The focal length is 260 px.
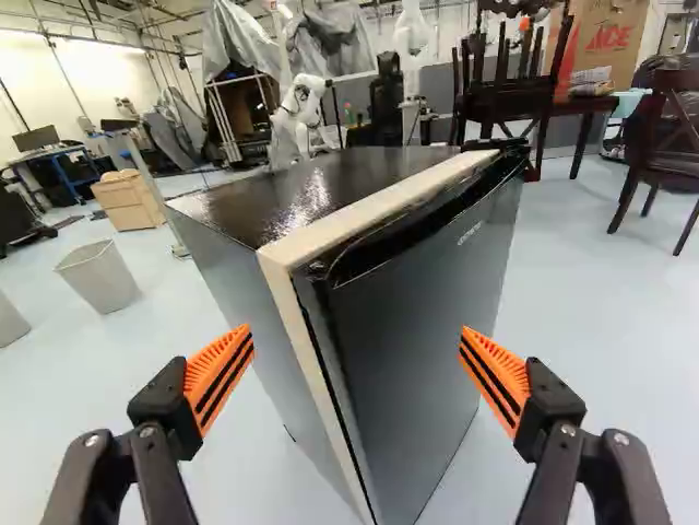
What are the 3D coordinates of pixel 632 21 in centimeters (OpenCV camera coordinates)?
(187.0, -172.8, 166.3)

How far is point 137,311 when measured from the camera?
1568mm

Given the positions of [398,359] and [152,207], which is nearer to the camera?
[398,359]

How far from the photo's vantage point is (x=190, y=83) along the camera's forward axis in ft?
23.494

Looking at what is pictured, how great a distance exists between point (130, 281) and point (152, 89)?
26.071 feet

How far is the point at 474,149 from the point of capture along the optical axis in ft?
1.515

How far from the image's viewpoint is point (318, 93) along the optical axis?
2.142m

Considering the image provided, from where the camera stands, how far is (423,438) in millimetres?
466

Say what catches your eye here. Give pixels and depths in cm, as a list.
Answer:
- fridge door [422, 329]: 32.1 cm

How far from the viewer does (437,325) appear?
13.96 inches

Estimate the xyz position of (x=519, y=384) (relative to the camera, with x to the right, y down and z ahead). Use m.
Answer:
(0.075, 0.053, 0.124)

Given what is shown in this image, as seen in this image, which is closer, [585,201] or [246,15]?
[585,201]

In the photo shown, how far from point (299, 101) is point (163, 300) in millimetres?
1870

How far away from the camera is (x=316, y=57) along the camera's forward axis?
10.306 ft

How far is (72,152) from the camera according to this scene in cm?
440.5

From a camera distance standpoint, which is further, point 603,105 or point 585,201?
point 585,201

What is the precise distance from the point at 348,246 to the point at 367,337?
0.086 meters

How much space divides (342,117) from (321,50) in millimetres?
1087
